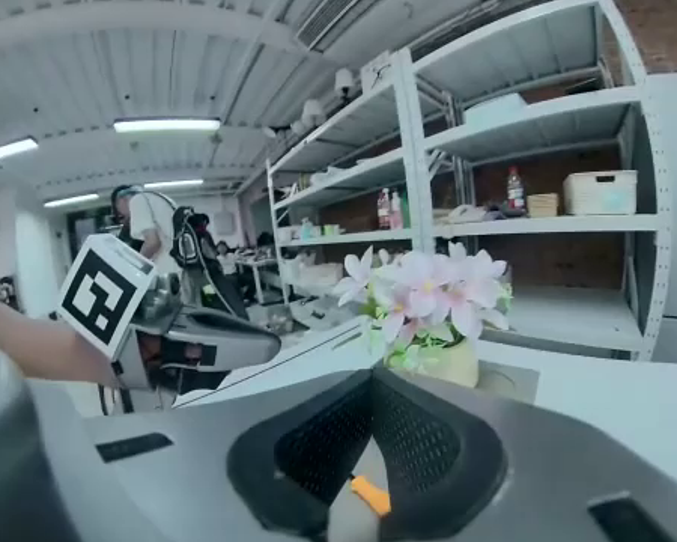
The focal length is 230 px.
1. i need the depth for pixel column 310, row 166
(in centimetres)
244.5 centimetres or so.
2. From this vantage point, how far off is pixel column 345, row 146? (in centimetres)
Roughly 195.6 centimetres.
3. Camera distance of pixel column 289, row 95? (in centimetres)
Its depth is about 238.3 centimetres.
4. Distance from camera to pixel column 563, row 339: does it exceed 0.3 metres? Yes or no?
yes
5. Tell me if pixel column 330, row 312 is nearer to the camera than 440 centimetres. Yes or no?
yes
